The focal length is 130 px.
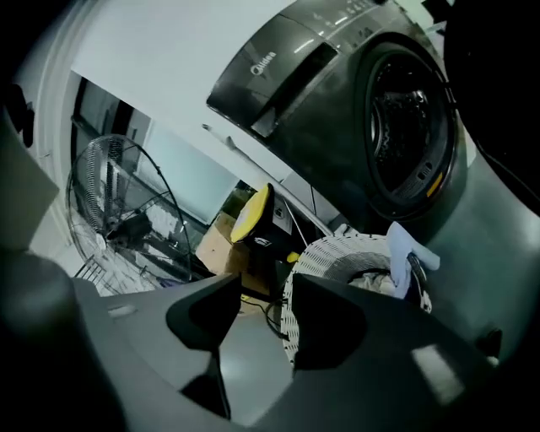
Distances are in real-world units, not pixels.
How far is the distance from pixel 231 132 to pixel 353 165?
2.853 ft

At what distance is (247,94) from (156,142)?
1.638m

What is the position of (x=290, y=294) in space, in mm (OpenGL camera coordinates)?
(76, -275, -381)

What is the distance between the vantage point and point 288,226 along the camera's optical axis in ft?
2.756

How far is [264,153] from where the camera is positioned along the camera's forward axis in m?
0.879

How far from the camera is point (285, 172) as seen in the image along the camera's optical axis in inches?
37.44

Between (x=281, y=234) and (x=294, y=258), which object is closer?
(x=281, y=234)

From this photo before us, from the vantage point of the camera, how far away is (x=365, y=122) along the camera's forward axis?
0.525 ft

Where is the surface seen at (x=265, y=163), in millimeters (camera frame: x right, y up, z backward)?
(-20, 369, -915)

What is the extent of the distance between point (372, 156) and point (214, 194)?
1.454 meters

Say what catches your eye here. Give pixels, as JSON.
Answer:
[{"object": "drum", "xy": [413, 126]}]

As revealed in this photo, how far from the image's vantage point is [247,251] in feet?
3.537

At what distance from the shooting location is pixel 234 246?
1.019 m

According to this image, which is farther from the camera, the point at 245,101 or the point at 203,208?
the point at 203,208

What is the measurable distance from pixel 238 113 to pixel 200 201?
1481mm

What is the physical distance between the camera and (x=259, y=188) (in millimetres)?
994

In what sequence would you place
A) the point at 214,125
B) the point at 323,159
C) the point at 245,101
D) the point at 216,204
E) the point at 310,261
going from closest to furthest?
1. the point at 245,101
2. the point at 323,159
3. the point at 310,261
4. the point at 214,125
5. the point at 216,204

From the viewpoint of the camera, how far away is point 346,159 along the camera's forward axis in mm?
200
